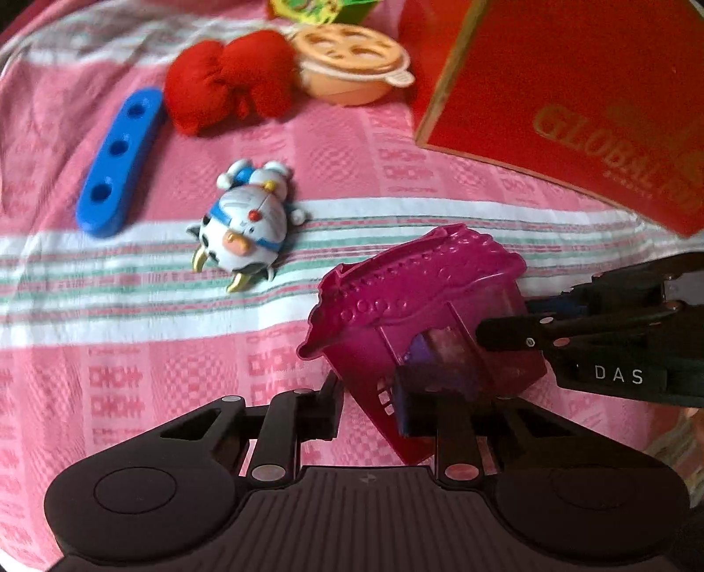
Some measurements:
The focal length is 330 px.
Comparing how far the surface at (206, 69) and the surface at (354, 36) are from the camera, the farther is the surface at (354, 36).
The surface at (206, 69) lies at a distance from the surface at (200, 302) of about 175 mm.
The surface at (116, 118) appears at a camera distance of 177 mm.
The straight-line distance between the surface at (176, 102) and the surface at (116, 118) is 57 mm.
In this image, the depth of the surface at (200, 302) is roughly 191 mm.
